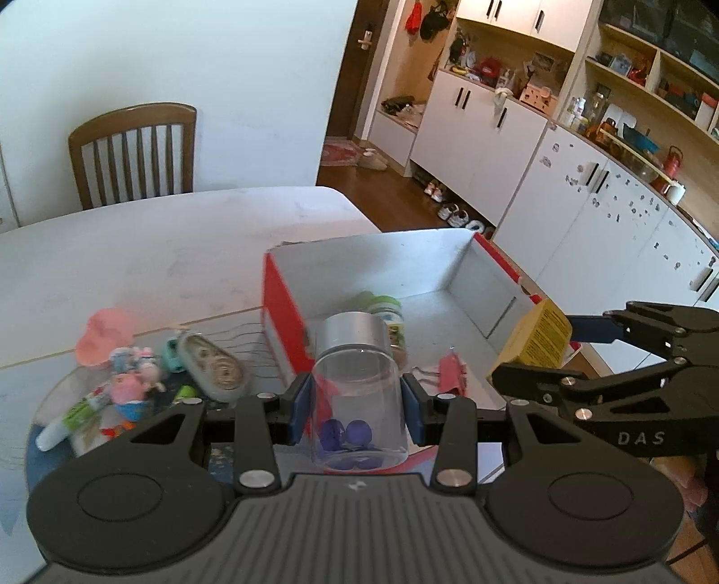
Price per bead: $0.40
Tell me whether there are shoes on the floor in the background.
Yes, there are shoes.
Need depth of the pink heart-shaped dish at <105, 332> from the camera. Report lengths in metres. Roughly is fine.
~0.29 meters
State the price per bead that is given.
The price per bead is $0.40.
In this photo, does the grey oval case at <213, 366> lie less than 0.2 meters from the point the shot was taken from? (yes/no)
No
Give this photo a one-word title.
Gripping
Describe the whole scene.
A black robotic gripper holds a clear jar with a silver lid in front of an open box on a table. Small colourful items and a grey oval case lie to the left, and a wooden chair stands at the far side of the table. White cabinets and cluttered shelves line the right side of the room.
